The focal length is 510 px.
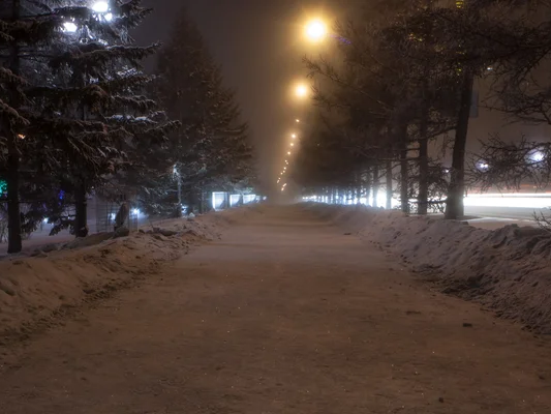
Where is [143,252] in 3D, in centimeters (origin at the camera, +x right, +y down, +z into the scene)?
(-333, 113, 1291)

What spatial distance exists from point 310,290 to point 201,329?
127 inches

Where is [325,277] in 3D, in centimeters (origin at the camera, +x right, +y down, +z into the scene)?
(105, 150, 1080)

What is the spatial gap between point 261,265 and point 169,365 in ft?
24.2

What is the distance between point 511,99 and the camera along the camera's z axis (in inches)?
380

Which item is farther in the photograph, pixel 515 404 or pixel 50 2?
pixel 50 2

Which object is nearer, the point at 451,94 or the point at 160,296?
the point at 160,296

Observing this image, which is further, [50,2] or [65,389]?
[50,2]

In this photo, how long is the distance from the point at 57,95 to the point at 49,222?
10.0 meters

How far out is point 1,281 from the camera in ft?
23.6

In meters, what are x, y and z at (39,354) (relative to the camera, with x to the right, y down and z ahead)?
(-2.56, 1.60, 5.59)

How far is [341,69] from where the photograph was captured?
2416 centimetres

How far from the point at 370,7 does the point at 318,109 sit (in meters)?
11.0

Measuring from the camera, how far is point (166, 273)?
1127cm

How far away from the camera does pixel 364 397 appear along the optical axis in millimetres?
4377

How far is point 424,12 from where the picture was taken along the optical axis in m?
11.0

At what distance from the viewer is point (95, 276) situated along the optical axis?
9.54 metres

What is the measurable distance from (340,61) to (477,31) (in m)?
15.3

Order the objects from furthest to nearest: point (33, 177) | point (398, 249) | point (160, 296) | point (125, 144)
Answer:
1. point (125, 144)
2. point (33, 177)
3. point (398, 249)
4. point (160, 296)

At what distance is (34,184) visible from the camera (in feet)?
67.8

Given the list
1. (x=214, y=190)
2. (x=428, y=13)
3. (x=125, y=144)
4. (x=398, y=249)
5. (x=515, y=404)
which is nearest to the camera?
(x=515, y=404)

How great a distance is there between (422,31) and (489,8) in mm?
3632

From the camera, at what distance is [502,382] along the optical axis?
187 inches
